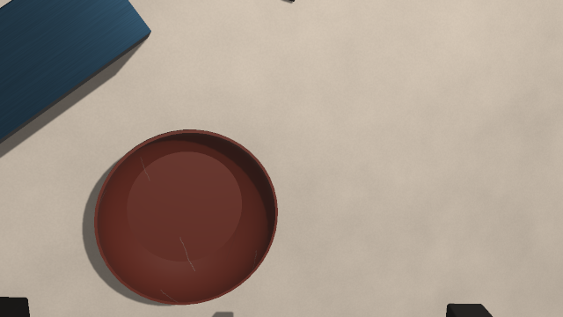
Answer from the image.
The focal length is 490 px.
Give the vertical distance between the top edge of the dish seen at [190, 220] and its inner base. Approx. 1.8 cm.
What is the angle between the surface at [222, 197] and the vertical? Approx. 90 degrees.
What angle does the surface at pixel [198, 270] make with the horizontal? Approx. 44 degrees.
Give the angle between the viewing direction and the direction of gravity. Approx. 20 degrees.
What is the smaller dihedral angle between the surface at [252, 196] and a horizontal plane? Approx. 45 degrees.
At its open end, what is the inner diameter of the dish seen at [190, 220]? Approx. 7.1 cm.
